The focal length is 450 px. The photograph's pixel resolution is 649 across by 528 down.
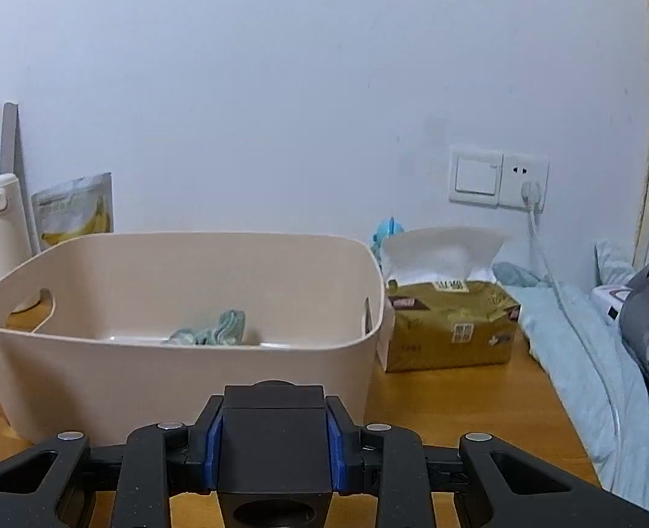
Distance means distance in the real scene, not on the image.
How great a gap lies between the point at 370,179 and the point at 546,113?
326mm

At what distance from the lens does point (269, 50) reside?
66.5cm

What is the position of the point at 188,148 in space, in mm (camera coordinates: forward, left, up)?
(725, 224, 197)

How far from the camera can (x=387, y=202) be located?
742 mm

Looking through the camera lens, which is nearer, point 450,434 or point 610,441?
point 450,434

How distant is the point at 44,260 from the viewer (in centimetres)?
36.8

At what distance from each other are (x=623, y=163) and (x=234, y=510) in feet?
2.79

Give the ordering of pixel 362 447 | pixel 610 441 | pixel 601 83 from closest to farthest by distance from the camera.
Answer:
1. pixel 362 447
2. pixel 610 441
3. pixel 601 83

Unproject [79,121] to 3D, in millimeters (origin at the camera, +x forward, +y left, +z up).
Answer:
(711, 433, 269)

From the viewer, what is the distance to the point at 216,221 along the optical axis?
0.77 meters

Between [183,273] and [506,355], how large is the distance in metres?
0.33

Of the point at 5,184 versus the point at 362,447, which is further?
the point at 5,184

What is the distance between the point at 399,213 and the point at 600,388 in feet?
1.42

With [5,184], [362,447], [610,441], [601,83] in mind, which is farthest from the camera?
[601,83]

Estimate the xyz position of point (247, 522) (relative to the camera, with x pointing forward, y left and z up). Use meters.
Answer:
(0.103, 0.019, -0.067)

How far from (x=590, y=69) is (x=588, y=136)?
0.386 feet

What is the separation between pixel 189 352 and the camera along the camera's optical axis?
223 mm

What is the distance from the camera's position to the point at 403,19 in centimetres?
63.6

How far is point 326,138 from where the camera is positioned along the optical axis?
71.1 cm

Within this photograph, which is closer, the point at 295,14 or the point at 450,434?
the point at 450,434

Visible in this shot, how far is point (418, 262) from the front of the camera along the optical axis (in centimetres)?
43.5

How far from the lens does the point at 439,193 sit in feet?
2.40

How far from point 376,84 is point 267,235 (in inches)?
15.33
